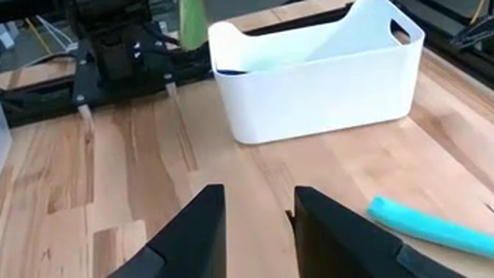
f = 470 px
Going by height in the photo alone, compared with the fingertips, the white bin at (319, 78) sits higher.
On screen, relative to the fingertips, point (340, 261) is lower.
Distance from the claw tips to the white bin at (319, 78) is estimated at 12.8 inches.
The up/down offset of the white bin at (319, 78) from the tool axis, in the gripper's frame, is 2.2 inches down.
